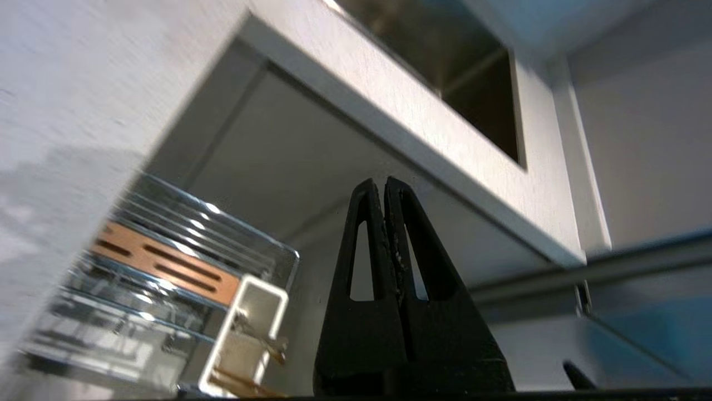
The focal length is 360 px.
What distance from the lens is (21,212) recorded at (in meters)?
0.218

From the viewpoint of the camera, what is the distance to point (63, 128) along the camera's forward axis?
24.8cm

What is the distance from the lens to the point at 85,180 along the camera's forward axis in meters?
0.244

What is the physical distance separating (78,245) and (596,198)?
76.7 cm

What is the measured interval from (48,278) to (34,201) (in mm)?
50

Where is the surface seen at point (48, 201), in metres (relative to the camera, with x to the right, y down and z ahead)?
(-0.195, -0.002, 0.228)

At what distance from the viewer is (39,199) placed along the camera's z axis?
226mm

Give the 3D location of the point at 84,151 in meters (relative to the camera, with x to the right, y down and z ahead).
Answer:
(-0.189, -0.038, 0.250)

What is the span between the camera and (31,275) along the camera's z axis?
0.688 feet

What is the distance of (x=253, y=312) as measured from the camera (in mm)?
574

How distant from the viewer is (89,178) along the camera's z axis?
24.5 centimetres

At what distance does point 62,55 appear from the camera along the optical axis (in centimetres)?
26.6

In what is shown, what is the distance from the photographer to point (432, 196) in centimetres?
59.6

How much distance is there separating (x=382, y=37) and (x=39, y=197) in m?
0.783

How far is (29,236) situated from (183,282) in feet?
1.158

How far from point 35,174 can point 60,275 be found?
0.068 m

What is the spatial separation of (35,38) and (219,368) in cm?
43.7

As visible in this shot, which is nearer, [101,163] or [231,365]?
[101,163]

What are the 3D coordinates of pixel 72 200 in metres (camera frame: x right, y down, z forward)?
(-0.185, -0.003, 0.235)
